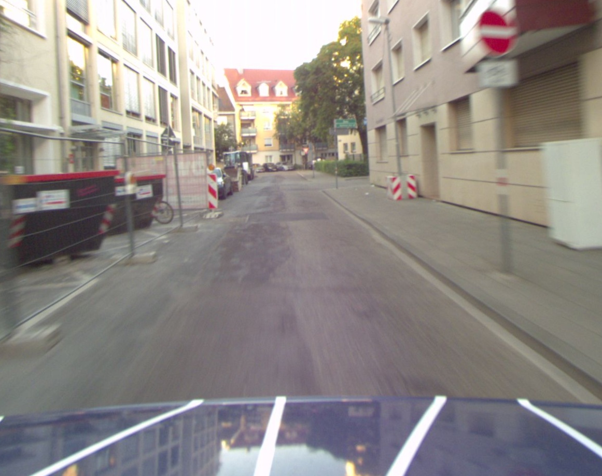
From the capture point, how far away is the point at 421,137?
48.7ft

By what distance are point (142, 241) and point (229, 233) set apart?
2064mm

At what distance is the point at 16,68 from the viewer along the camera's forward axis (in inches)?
473

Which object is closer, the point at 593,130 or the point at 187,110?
the point at 593,130

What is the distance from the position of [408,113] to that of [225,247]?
9557mm

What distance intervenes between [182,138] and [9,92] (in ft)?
69.8

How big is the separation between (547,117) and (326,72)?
3478 cm

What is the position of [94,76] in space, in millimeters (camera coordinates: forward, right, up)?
(17142, -8032, 6192)

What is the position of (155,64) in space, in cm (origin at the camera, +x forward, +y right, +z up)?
(2595, -854, 1002)

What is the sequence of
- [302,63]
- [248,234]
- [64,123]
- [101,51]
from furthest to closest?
[302,63] > [101,51] > [64,123] > [248,234]

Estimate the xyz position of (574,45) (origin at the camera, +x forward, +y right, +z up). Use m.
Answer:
(6.84, 4.06, 2.86)

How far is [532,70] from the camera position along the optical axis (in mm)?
8023

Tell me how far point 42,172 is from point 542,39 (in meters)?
13.7

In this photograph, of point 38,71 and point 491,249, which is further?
point 38,71

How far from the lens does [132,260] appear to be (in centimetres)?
864

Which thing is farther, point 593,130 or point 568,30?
point 593,130

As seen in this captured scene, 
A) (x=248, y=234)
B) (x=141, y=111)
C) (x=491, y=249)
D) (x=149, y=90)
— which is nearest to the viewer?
(x=491, y=249)

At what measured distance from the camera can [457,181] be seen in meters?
12.3

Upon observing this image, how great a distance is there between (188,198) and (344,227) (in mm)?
5568

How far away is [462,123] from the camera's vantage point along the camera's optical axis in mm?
12015

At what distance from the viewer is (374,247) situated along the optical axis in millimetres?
9295

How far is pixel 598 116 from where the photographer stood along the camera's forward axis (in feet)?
21.6

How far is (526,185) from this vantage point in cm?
878
